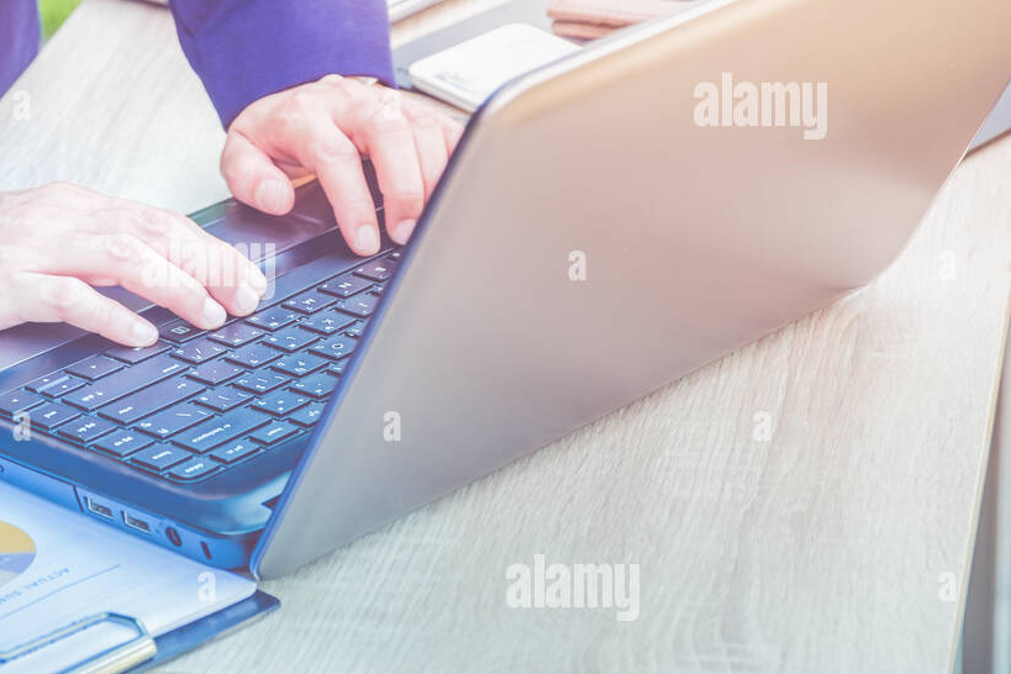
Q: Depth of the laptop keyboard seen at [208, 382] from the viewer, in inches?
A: 41.2
